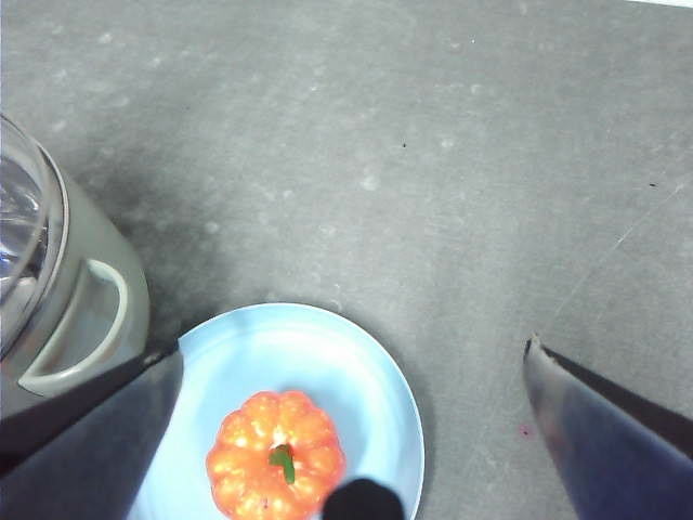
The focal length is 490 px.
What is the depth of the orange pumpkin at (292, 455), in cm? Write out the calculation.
Real size ≈ 7.6 cm
Opposite edges: (208, 455), (342, 455)
Size in the image = 342 - 208 = 134 px
Distance from the camera = focal length * real size / size in the image = 490 * 7.6 / 134 = 27.8 cm
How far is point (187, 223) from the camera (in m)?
0.422
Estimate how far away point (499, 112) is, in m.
0.483
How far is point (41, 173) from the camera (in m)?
0.279
